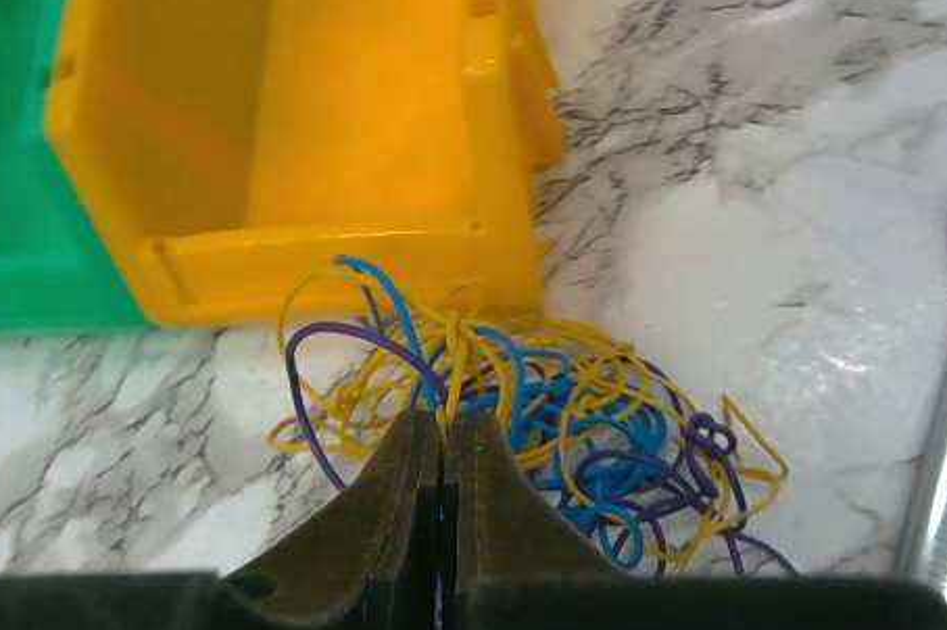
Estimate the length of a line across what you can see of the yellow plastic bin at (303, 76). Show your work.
True span ~ 13.0 cm
Edge pixels: (53, 73), (553, 73)
Span in the image = 553 - 53 = 500 px
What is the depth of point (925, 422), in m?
0.202
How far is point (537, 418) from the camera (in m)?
0.206
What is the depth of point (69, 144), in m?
0.209
